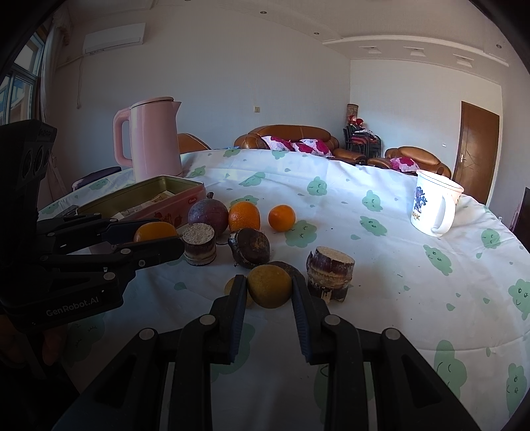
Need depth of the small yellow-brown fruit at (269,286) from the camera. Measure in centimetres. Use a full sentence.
Looking through the camera, the small yellow-brown fruit at (269,286) is about 10.7 centimetres away.
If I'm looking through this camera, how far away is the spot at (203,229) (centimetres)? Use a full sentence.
The spot at (203,229) has a depth from the camera of 20.7 centimetres.
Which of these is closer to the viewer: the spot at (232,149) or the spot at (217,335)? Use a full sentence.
Checking the spot at (232,149) against the spot at (217,335), the one with less depth is the spot at (217,335).
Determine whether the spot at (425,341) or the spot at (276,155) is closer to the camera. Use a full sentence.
In the comparison between the spot at (425,341) and the spot at (276,155), the closer to the camera is the spot at (425,341).
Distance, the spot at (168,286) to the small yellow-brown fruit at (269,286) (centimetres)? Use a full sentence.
Going straight from the spot at (168,286) to the small yellow-brown fruit at (269,286) covers 11.8 centimetres.
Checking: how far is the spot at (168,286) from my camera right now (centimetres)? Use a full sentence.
The distance from the camera to the spot at (168,286) comes out to 17.2 centimetres.
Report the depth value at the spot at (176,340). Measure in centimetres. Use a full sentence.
The photo places the spot at (176,340) at a depth of 6.8 centimetres.
